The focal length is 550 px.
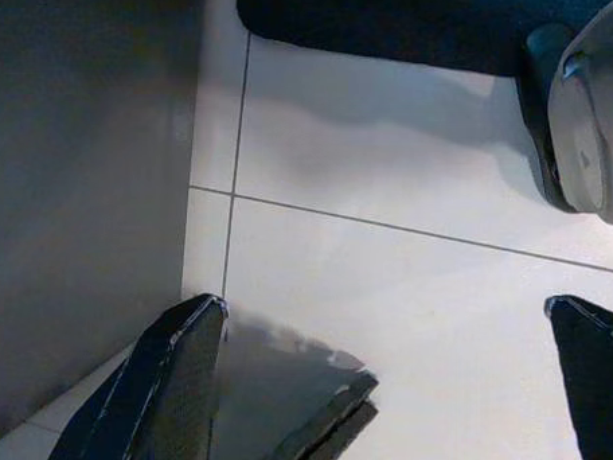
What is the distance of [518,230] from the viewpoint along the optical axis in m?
0.576

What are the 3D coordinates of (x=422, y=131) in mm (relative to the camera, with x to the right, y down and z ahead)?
(126, -107, 586)

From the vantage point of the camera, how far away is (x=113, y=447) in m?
0.070

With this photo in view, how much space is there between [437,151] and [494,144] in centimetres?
6.0

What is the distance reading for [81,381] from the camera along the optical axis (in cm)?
55.0

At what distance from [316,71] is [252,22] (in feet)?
0.293

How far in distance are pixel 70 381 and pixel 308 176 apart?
322 millimetres

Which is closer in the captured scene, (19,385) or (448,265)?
(19,385)

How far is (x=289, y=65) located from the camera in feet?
2.018

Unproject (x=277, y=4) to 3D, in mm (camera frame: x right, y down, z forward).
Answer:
(-30, -244, 600)

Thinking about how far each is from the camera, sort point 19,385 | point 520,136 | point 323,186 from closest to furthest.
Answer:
1. point 19,385
2. point 520,136
3. point 323,186

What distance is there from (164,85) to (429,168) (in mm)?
292

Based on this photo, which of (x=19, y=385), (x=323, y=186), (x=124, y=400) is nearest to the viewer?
(x=124, y=400)

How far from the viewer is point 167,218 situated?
647 millimetres

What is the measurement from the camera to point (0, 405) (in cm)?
44.6

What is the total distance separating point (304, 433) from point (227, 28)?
0.442 m

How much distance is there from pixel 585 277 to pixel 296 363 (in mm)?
359

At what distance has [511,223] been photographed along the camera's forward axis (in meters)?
0.577

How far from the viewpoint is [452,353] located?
2.059 feet

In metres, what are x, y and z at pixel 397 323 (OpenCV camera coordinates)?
(0.108, 0.110, 0.641)

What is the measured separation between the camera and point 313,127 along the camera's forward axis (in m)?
0.624

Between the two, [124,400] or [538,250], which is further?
[538,250]
